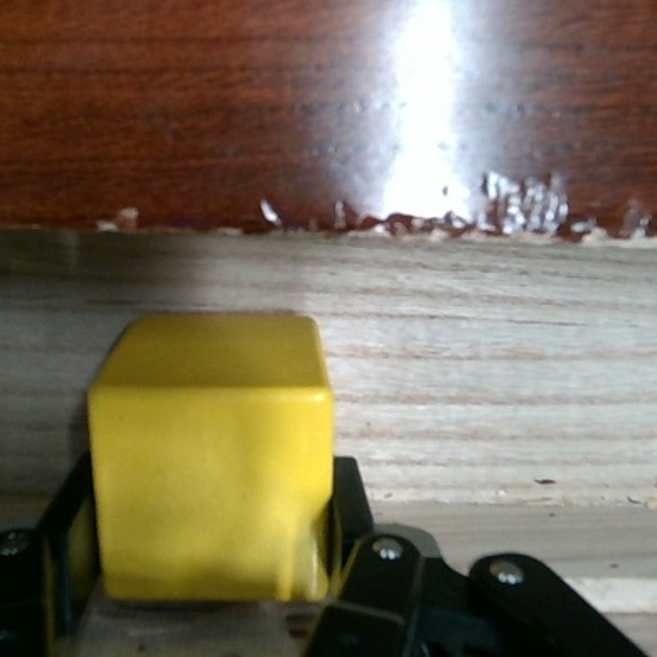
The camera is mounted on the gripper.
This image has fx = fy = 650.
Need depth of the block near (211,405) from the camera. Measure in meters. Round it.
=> Maybe 0.13 m.
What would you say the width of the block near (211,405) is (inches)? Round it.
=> Close to 2 in.
